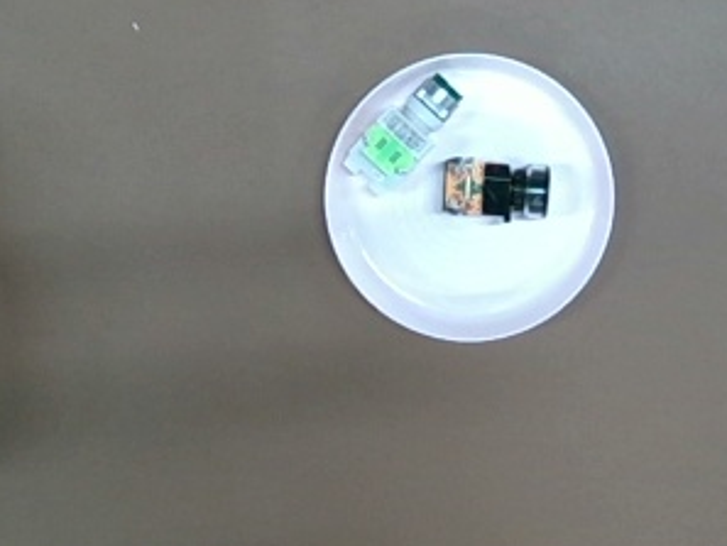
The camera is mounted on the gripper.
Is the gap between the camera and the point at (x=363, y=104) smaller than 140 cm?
Yes
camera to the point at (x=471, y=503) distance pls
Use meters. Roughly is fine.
0.65
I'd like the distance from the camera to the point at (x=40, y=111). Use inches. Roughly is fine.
25
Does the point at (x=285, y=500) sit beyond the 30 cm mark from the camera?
Yes
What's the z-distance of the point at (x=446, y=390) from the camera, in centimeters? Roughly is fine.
64
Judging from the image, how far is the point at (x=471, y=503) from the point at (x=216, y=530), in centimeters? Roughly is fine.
17
